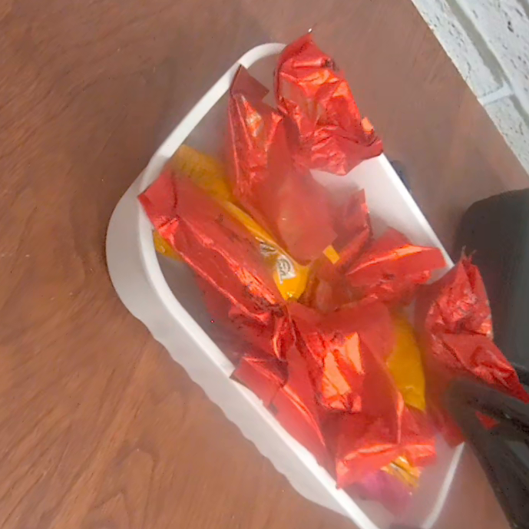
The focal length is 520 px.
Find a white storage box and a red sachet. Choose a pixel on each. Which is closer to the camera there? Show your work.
White storage box: at (156, 289), depth: about 21.1 cm
Red sachet: at (335, 135), depth: about 26.9 cm
Compare the depths: 21.1 < 26.9
Closer: white storage box
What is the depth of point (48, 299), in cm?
25.3
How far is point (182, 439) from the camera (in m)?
0.284
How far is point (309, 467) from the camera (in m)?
0.231
